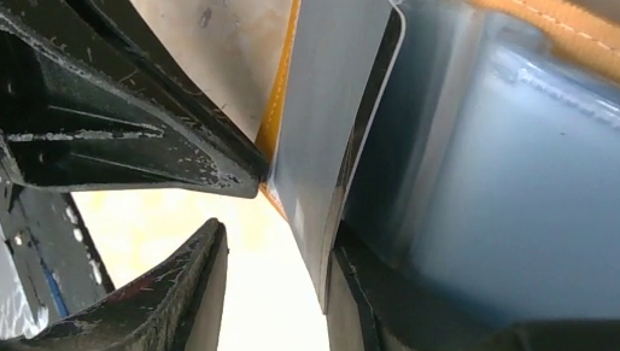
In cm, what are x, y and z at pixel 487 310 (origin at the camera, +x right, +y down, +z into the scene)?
(3.5, 2.7, 10.7)

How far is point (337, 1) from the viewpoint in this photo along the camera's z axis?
120 millimetres

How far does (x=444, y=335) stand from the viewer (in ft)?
0.231

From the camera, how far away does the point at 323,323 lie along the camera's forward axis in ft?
0.558

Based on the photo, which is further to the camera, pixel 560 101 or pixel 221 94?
pixel 221 94

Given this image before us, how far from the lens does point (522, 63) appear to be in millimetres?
92

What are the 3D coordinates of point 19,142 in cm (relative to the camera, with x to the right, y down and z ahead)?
(-9.2, -1.0, 16.1)

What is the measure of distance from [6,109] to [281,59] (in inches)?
3.41

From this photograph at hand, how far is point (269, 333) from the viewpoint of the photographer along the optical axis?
0.192 m

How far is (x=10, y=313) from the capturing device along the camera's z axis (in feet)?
1.418

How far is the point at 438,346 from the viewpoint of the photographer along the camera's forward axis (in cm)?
6.3

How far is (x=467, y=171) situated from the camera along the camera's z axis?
0.103m

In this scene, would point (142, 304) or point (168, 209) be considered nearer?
point (142, 304)

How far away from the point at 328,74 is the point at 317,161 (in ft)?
0.073

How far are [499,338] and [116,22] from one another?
0.141m

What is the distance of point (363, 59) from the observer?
0.110m

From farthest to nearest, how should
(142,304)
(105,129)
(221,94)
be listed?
(221,94) → (105,129) → (142,304)

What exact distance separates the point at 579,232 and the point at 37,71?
148 millimetres

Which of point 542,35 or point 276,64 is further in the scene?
point 276,64

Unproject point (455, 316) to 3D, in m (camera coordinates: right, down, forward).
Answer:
(0.022, 0.022, 0.081)

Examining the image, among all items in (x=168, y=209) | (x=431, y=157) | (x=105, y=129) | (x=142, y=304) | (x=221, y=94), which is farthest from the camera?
(x=168, y=209)

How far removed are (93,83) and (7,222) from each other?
0.322 metres

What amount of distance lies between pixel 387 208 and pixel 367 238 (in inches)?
0.47
